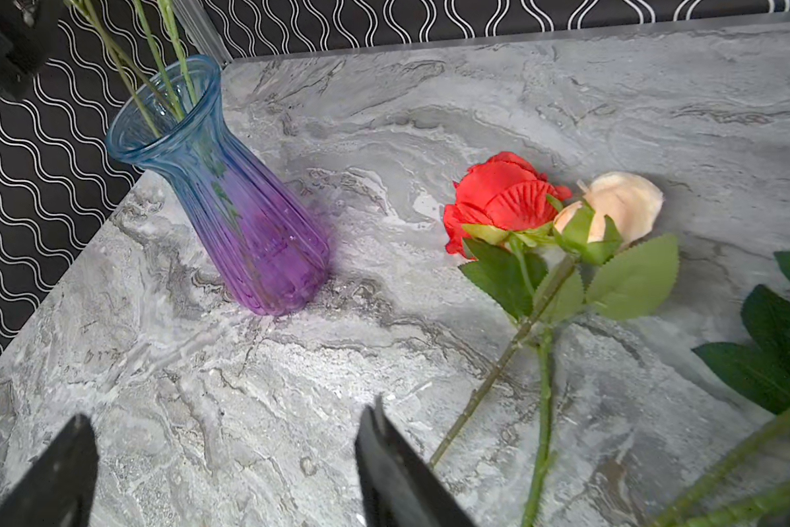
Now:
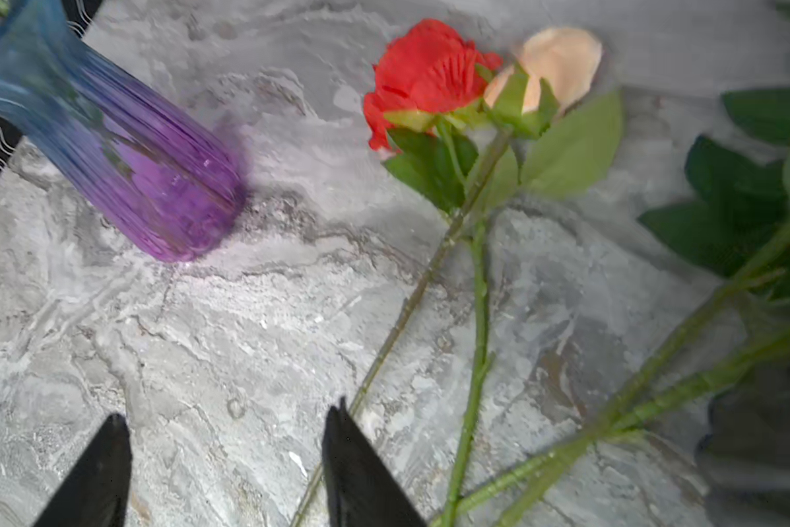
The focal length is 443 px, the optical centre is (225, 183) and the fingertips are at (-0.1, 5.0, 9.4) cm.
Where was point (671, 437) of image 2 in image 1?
out of view
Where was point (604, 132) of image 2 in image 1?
[663, 269]
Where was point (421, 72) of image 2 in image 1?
[497, 194]
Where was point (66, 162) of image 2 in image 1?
[201, 225]
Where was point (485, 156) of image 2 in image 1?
[553, 274]
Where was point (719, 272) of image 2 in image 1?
[769, 408]
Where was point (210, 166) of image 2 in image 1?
[310, 247]
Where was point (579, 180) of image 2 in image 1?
[640, 308]
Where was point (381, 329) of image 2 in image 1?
[449, 414]
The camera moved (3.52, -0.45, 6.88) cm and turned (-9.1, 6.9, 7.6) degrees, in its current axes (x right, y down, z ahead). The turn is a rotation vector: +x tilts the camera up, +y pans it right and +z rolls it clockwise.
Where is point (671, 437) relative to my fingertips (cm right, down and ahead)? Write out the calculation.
In image 1: out of view, so can't triangulate
Estimated depth ≈ 18.8 cm
Right of the camera ≈ 19.1 cm
Down from the camera ≈ 10.1 cm
Offset = (right, down, depth) - fingertips = (19.1, 10.1, 18.8) - (-0.1, 5.0, 9.4) = (19.2, 5.1, 9.4) cm
Between the fingers? no
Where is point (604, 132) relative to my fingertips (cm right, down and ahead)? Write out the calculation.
In image 1: (663, 269)
Lens distortion: small
With the camera's turn undone = (663, 269) rotated by (9.1, -6.9, -7.6) degrees = (568, 144)
Disparity in x = 568 - 604 = -36 px
Pixels from centre = 568 - 225 = 343 px
Depth = (focal length × move right - pixels from centre × move ahead) / disparity = (443 × 3.52 - 343 × 6.88) / (-36) = (1559.36 - 2359.84) / (-36) = -800.48 / (-36) = 22.2 cm
Right of the camera ≈ 19.1 cm
Down from the camera ≈ -2.4 cm
Offset = (right, down, depth) - fingertips = (19.1, -2.4, 22.2) - (-0.1, 5.0, 9.4) = (19.2, -7.4, 12.8) cm
Between the fingers? no
